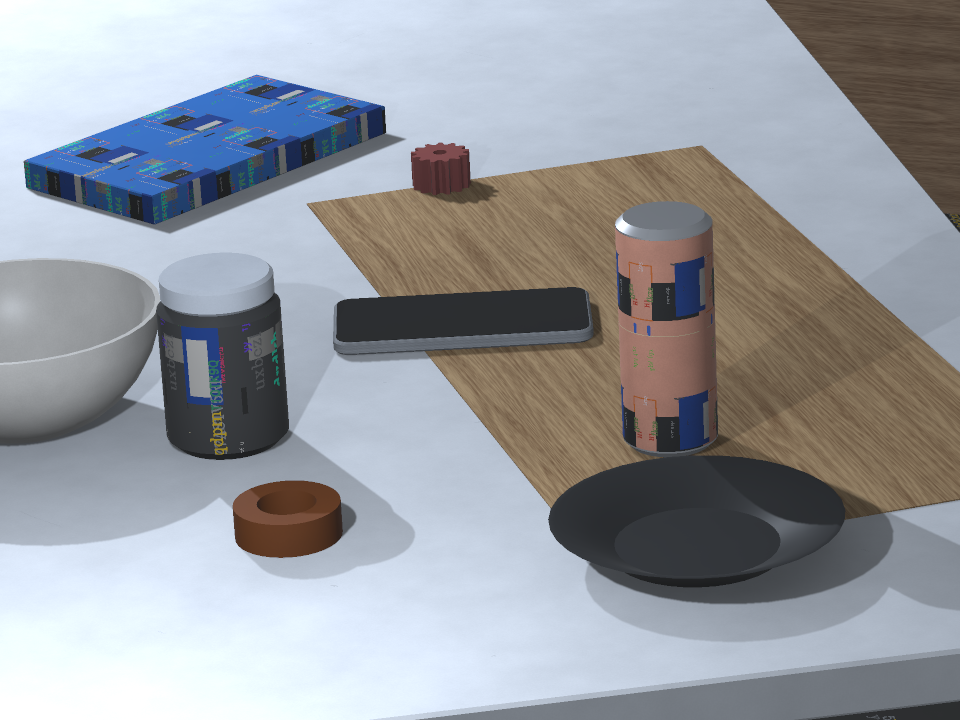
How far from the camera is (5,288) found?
2.339 m

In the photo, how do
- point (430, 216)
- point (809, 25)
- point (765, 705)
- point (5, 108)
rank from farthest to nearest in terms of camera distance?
point (809, 25)
point (5, 108)
point (430, 216)
point (765, 705)

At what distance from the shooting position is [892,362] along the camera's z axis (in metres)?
2.303

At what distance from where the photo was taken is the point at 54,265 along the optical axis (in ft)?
7.665

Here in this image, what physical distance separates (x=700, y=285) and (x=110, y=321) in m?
0.376

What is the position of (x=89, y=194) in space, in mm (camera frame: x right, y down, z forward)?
(-257, -109, 2615)

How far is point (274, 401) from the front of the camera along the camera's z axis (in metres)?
2.216

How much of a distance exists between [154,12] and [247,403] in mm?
872

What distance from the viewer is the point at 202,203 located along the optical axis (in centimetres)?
260.9

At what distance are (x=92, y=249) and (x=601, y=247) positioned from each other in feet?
1.075

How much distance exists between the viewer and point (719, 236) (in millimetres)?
2509

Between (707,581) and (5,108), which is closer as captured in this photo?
(707,581)

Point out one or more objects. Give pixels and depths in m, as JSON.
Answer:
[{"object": "jar", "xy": [222, 356], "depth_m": 2.190}]

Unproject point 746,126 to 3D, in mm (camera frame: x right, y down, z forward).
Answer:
(182, -159, 2706)

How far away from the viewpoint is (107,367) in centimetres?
221.4

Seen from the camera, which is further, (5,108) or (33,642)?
(5,108)

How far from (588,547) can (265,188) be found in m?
0.648

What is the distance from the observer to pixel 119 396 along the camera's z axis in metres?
2.250
